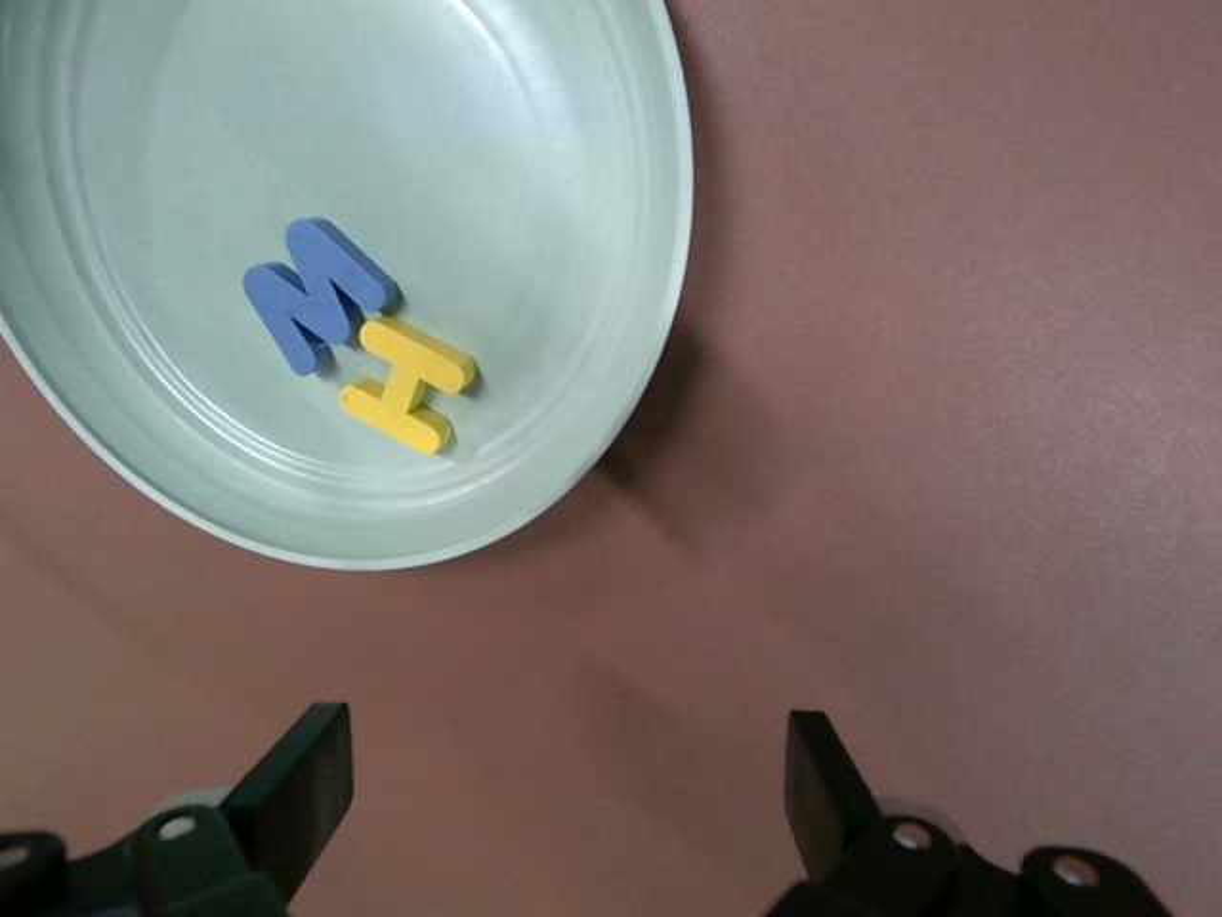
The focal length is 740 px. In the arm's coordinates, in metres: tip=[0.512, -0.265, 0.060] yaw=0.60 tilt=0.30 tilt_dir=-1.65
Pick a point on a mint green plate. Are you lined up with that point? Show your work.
Mint green plate: pixel (573, 172)
Going straight down, the gripper lands at: (624, 602)
Error right in the picture ≈ -0.010 m
Error up in the picture ≈ 0.122 m
Picture right, in the arm's axes = (cos(yaw), sin(yaw)) = (cos(0.60), sin(0.60)) = (0.825, 0.565)
Picture up, in the arm's axes = (-sin(yaw), cos(yaw)) = (-0.565, 0.825)
Move = error right × picture right + error up × picture up = -0.010 × (0.825, 0.565) + 0.122 × (-0.565, 0.825) = (-0.077, 0.095) m
Target = tip + move = (0.512, -0.265) + (-0.077, 0.095) = (0.435, -0.170) m
Distance to move = √((-0.077)² + 0.095²) = 0.122 m
Lined up (within 0.02 m)? 0.122 ≥ 0.02, so no
